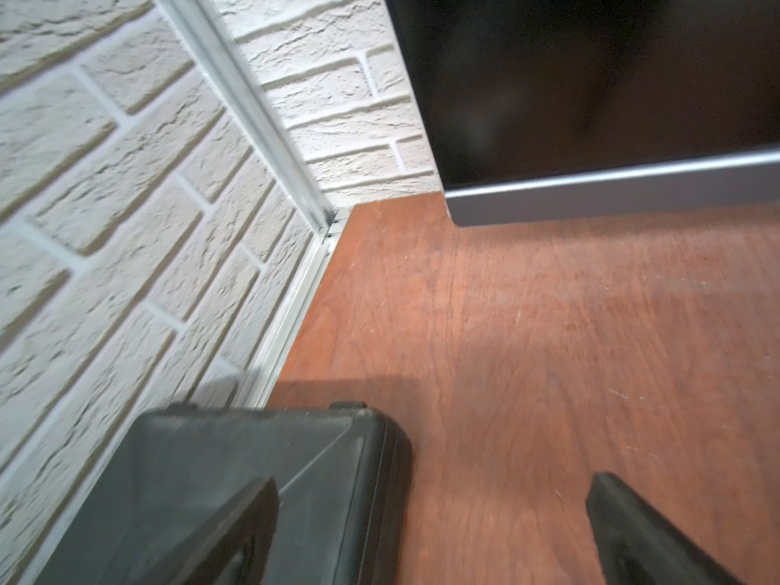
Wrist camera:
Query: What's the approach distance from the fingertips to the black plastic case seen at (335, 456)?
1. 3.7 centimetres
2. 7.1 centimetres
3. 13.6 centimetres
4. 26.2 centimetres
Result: 2.
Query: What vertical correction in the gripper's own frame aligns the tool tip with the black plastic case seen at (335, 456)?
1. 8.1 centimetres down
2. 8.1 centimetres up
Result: 1.
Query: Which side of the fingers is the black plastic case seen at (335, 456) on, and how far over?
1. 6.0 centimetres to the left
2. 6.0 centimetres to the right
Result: 1.
